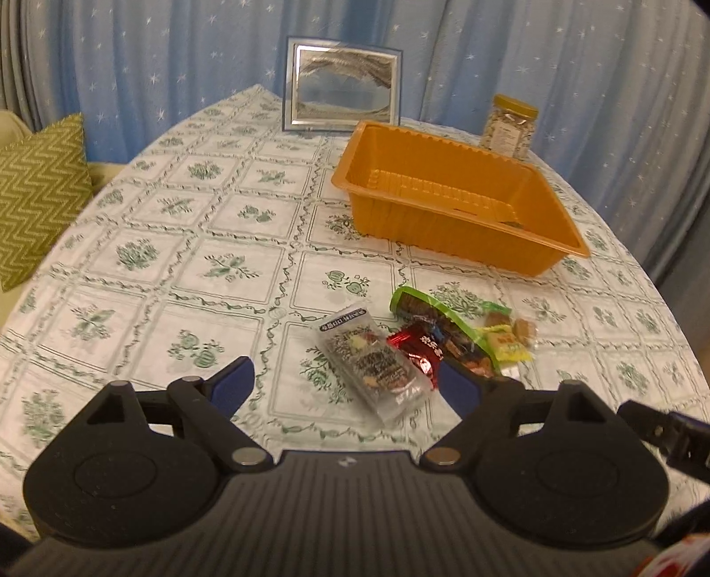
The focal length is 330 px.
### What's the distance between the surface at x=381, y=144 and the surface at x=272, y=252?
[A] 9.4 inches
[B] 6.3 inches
A

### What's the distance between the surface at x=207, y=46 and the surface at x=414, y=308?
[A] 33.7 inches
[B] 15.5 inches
A

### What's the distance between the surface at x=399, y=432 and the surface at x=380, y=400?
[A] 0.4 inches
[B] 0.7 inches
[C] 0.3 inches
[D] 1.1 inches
D

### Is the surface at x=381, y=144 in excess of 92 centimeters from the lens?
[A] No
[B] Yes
A

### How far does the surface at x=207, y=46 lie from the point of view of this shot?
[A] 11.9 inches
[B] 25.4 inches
B

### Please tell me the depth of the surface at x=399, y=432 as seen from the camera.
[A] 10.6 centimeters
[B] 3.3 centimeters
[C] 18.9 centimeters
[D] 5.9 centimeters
C

